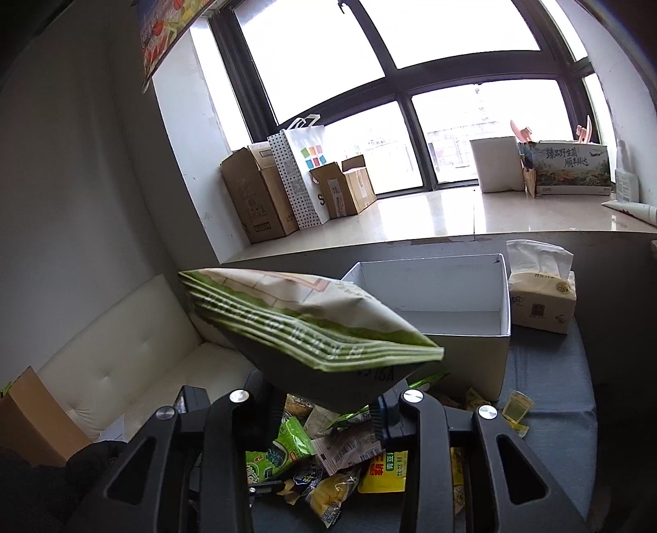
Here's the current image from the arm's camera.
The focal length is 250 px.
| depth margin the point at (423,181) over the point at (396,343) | 866 mm |
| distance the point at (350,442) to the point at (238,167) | 996 mm |
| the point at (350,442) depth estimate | 228 mm |
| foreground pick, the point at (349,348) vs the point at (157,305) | the point at (349,348) |
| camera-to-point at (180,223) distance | 1013 mm |
